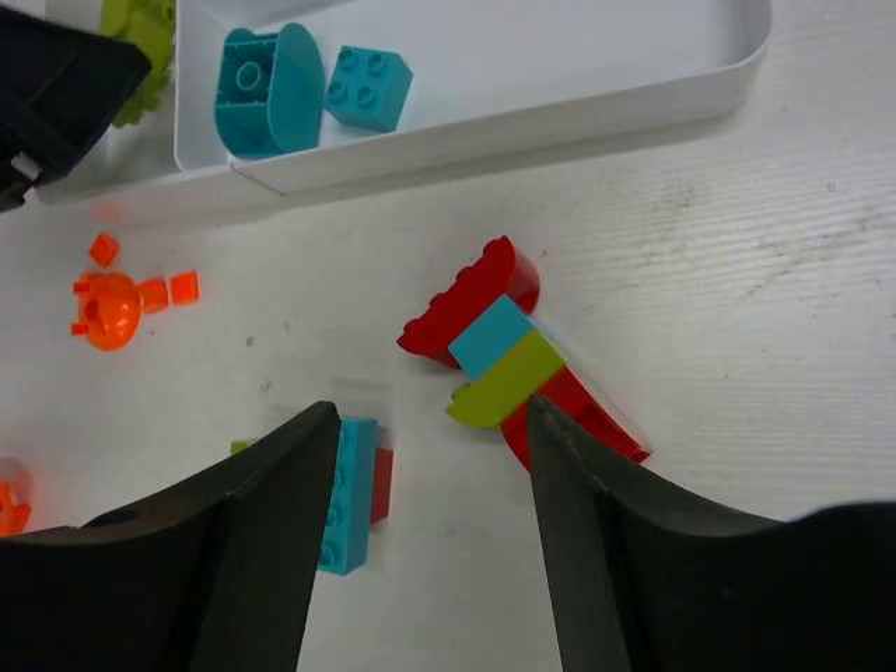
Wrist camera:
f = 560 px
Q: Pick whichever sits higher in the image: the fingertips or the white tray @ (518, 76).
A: The white tray @ (518, 76)
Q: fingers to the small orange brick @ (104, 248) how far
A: 11.2 inches
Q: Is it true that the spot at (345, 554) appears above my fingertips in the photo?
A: No
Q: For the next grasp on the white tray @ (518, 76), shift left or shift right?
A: Right
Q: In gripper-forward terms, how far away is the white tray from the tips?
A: 6.9 inches
